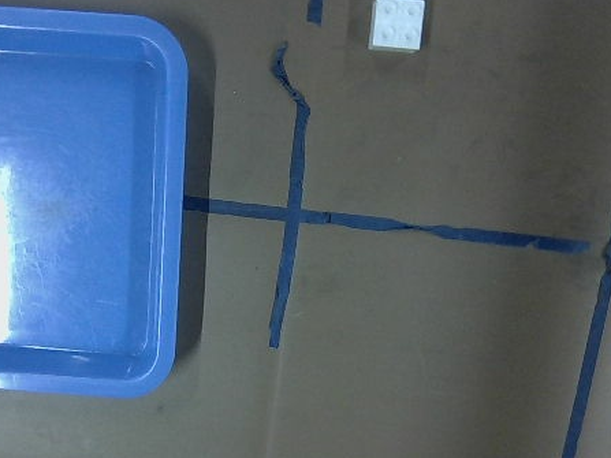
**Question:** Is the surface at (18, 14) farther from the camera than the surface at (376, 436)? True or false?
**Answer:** False.

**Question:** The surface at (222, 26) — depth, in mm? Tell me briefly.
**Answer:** Somewhere near 445 millimeters.

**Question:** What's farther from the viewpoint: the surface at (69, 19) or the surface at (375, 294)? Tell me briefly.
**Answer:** Looks like the surface at (375, 294).

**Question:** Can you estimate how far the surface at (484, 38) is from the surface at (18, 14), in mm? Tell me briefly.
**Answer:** About 316 millimeters.

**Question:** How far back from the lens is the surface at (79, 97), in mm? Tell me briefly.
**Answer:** Approximately 446 millimeters.

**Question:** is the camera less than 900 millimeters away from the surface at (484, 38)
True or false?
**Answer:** True.

